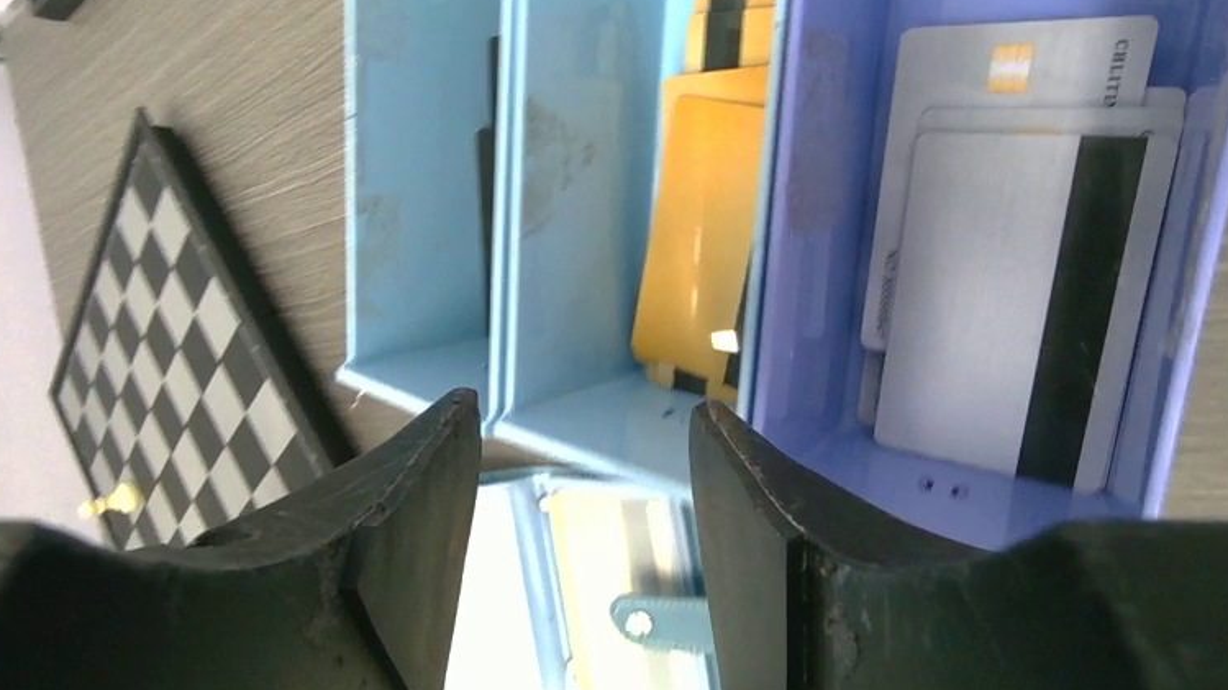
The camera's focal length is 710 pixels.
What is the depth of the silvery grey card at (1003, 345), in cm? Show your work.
Physical size ~ 8.5 cm
Edges: (978, 466), (1049, 134)
Size in pixels = sqrt((1049 - 978)**2 + (466 - 134)**2) = 340 px
Depth = focal length * physical size / size in pixels = 710 * 8.5 / 340 = 17.8 cm
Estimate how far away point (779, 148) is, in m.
0.148
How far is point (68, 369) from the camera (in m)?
0.561
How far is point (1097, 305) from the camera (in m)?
0.167
